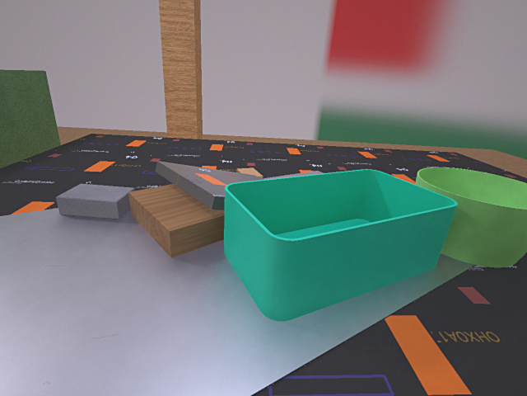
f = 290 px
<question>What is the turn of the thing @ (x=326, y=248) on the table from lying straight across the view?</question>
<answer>27°</answer>
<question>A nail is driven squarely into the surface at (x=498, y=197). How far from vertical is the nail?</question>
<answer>81°</answer>
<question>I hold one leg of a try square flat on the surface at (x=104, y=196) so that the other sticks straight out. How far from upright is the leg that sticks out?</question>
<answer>2°</answer>
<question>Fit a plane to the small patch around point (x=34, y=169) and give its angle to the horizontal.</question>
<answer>0°</answer>
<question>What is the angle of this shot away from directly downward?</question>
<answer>67°</answer>
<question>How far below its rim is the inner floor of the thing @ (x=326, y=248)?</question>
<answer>2.9 inches</answer>
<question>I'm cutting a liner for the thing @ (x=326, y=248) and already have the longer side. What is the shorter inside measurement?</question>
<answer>4.7 inches</answer>
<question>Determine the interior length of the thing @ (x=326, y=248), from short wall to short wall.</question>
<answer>8.4 inches</answer>
